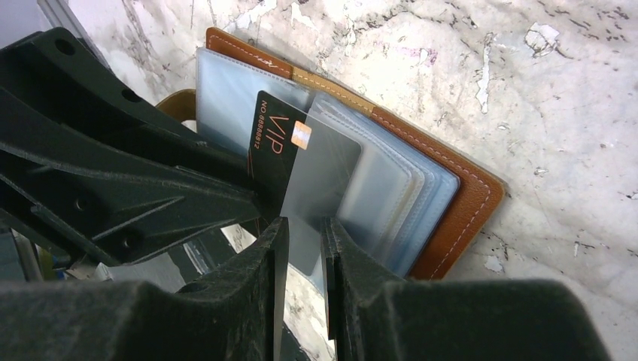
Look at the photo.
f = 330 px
<question>Depth-wise, which is further back, the spot at pixel (461, 25) or the spot at pixel (62, 134)?</question>
<answer>the spot at pixel (62, 134)</answer>
<question>Check whether the distance from the camera to the spot at pixel (447, 148) is below 24 cm.</question>
<answer>yes</answer>
<question>How much farther than the spot at pixel (431, 263) is the spot at pixel (299, 282) from the camera?</question>
<answer>roughly 7.7 cm</answer>
